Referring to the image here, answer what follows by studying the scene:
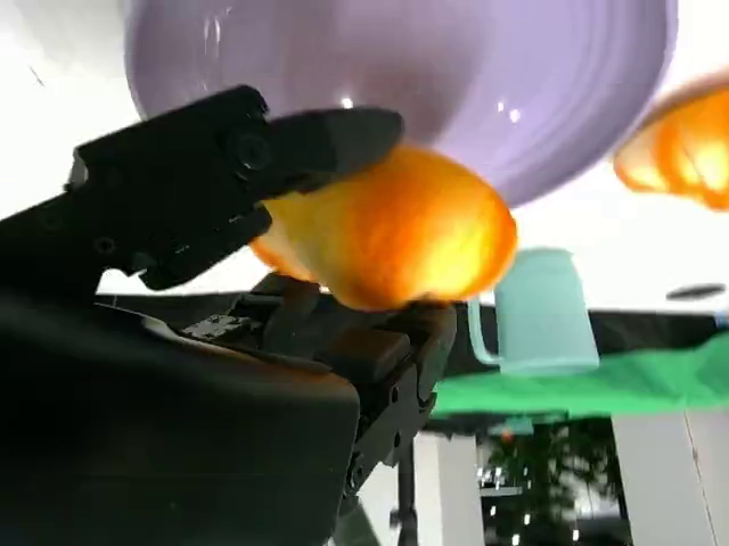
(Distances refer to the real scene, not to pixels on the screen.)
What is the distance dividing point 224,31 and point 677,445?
8.431ft

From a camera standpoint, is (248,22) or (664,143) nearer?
(248,22)

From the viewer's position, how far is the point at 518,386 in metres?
0.779

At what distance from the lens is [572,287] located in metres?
0.367

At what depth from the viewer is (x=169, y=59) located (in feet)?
0.502

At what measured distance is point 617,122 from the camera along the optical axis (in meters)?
0.184

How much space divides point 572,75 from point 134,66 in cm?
16.1

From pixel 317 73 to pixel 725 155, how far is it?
180 mm

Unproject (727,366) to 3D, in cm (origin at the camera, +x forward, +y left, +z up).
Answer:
(80.5, -66.1, -16.4)

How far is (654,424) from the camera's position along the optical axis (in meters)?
2.166

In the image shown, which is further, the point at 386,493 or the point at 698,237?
the point at 386,493

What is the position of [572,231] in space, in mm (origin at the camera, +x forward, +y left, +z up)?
(345, -161, 36)

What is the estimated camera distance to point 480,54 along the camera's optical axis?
0.173 metres

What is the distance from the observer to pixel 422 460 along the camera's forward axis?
7.030 feet

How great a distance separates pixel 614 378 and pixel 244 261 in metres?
0.707

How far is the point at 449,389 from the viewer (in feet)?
2.526

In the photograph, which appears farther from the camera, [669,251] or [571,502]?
[571,502]

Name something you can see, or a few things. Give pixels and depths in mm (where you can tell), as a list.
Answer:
- plate [456, 81]: 187 mm
- bread [400, 233]
